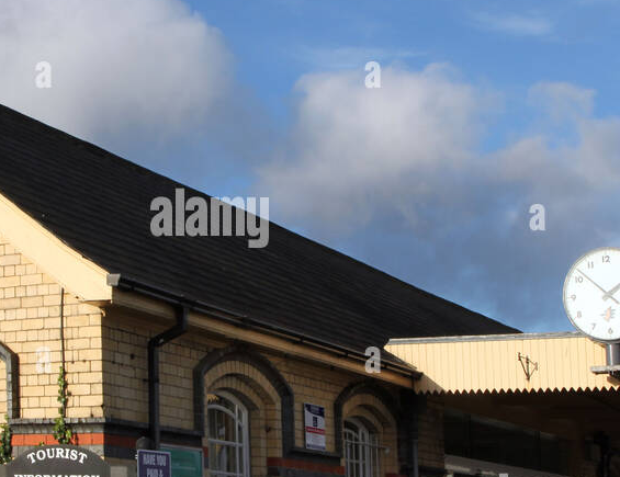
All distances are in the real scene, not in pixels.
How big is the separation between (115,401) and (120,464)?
90cm

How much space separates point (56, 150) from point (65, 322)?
18.8 feet

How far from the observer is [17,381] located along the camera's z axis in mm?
12795

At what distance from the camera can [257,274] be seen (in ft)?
59.3

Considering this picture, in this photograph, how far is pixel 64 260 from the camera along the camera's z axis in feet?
40.5

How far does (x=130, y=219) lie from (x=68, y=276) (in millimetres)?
4011

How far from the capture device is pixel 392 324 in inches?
833

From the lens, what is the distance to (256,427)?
1514 cm

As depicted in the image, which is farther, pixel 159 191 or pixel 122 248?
pixel 159 191

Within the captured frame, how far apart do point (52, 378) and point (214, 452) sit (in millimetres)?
2506

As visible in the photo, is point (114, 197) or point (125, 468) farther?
point (114, 197)

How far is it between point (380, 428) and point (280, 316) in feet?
8.60

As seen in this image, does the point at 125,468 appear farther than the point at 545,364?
No

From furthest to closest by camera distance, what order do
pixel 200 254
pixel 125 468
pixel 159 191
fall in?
pixel 159 191 → pixel 200 254 → pixel 125 468

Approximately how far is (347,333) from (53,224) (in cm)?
554

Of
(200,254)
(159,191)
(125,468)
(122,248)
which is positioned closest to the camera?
(125,468)

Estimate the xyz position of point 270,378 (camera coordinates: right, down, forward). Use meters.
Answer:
(-0.43, 1.53, 15.13)

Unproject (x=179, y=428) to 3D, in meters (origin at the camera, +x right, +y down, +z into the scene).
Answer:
(-1.27, 1.84, 13.45)

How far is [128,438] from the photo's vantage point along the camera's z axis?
12711mm

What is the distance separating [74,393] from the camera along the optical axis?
40.8ft

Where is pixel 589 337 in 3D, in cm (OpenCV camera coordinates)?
(305, 108, 1549)

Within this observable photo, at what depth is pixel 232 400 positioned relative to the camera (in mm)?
14842

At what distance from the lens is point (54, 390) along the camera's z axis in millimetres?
12548
